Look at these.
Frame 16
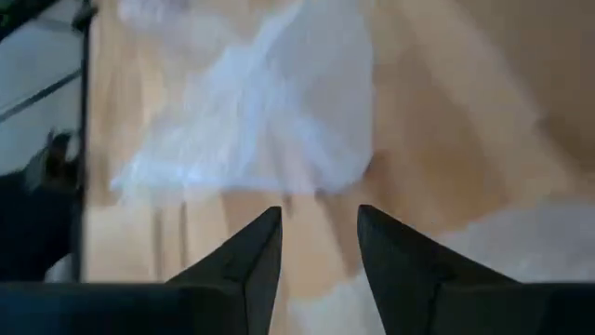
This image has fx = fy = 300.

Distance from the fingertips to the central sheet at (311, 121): 7 inches.
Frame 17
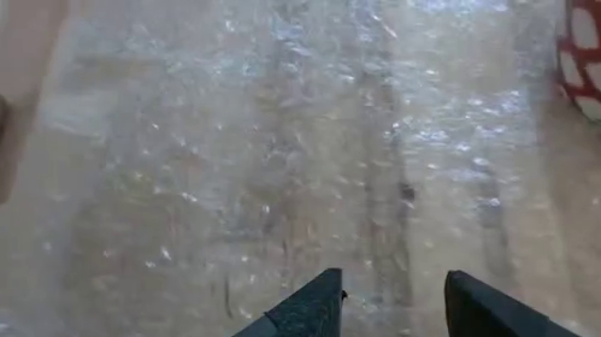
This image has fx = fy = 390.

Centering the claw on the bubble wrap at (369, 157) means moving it 0 inches left and 1 inch up.
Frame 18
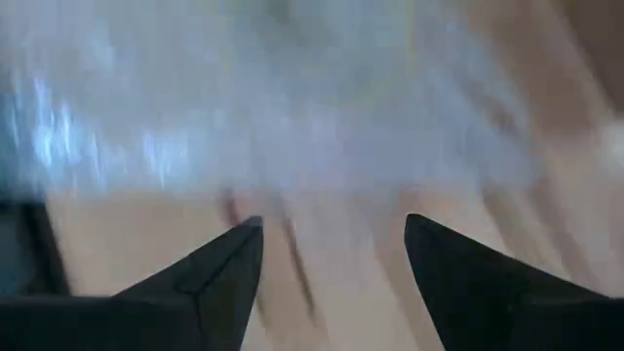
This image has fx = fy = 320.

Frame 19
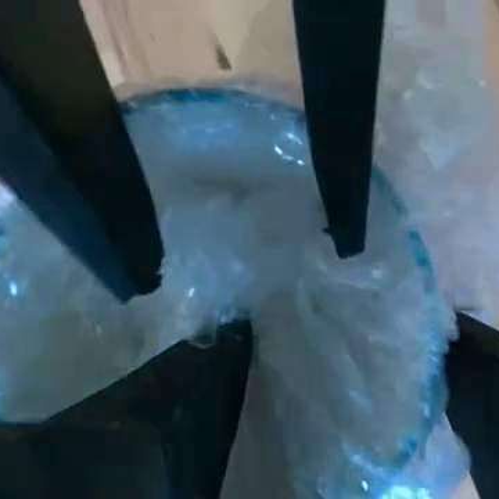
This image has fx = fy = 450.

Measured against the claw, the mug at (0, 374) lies left.
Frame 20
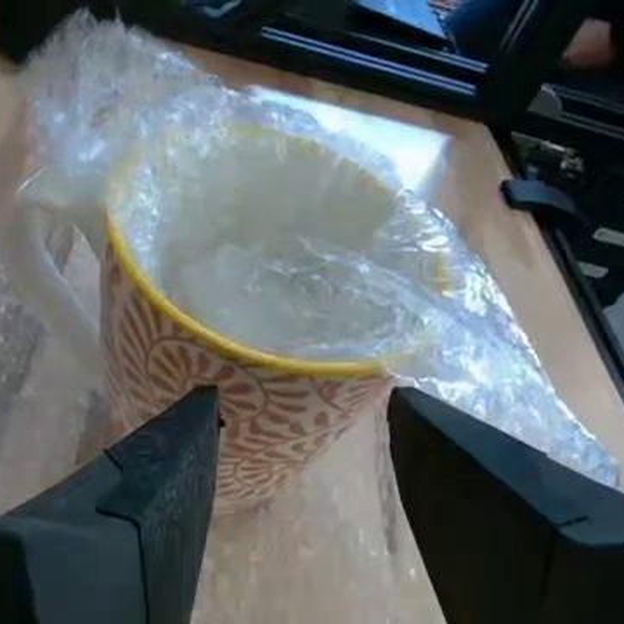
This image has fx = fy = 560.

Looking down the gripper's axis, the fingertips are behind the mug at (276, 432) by 1 inch.
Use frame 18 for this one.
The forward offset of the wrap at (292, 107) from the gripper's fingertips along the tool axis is 6 inches.
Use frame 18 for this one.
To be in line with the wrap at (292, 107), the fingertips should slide 1 inch left.
